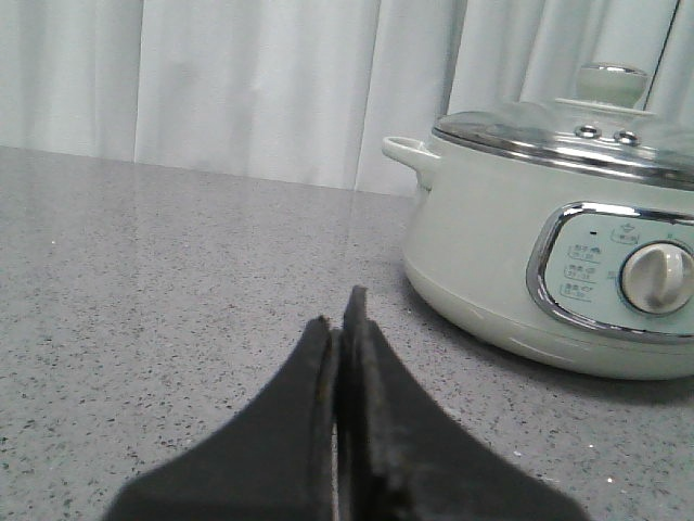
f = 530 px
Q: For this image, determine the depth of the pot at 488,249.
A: 12.9 inches
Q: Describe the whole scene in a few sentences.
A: A pale electric cooking pot with a clear lid and a control dial on its front stands on the right side of a grey speckled surface. The dark tips of a gripper reach in from the bottom of the view. Behind the surface is a whitish, curtain-like backdrop with vertical folds.
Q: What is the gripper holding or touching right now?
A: The gripper isn't holding anything.
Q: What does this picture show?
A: It shows a dark gripper over a speckled grey surface with a pale electric cooker off to the right.
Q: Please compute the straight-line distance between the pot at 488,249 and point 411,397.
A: 10.1 inches
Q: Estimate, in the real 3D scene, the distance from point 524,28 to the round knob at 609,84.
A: 16.4 inches
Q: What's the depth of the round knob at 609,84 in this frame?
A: 14.6 inches
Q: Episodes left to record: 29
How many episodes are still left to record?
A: There are 29 episodes left to record.
